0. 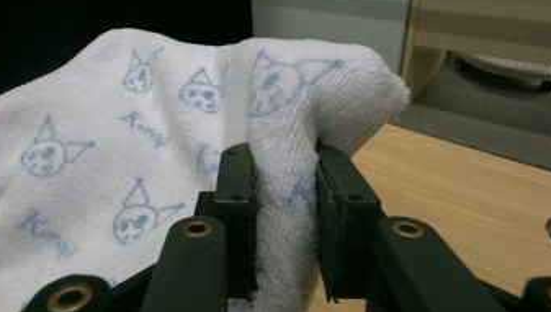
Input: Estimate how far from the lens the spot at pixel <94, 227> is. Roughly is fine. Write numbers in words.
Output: eleven centimetres
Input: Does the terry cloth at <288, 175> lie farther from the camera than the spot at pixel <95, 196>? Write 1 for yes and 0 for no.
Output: 0
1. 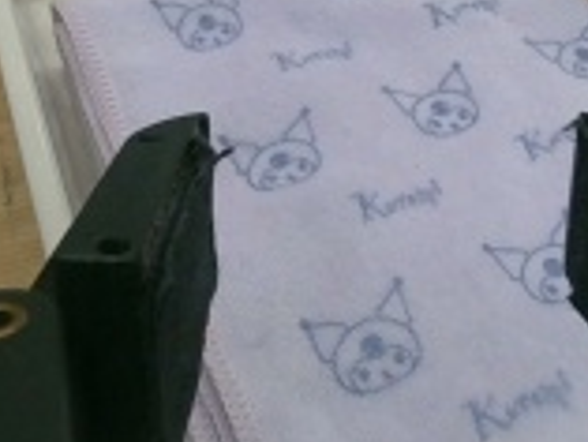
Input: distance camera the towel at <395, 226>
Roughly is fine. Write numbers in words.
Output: twenty-two centimetres
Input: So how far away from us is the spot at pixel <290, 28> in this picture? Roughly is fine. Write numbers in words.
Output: twenty-six centimetres
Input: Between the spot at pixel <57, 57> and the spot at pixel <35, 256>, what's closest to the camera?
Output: the spot at pixel <35, 256>
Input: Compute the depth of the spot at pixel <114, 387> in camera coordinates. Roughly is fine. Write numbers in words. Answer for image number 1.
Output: eight centimetres
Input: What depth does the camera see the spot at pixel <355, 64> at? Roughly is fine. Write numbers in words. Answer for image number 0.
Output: ten centimetres
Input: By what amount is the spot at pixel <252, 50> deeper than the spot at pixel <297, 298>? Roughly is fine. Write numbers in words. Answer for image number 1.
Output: four centimetres
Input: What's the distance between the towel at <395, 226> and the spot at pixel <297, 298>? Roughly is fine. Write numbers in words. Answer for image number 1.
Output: three centimetres
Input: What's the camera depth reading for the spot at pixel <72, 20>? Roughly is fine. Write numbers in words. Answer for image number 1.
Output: twenty-five centimetres
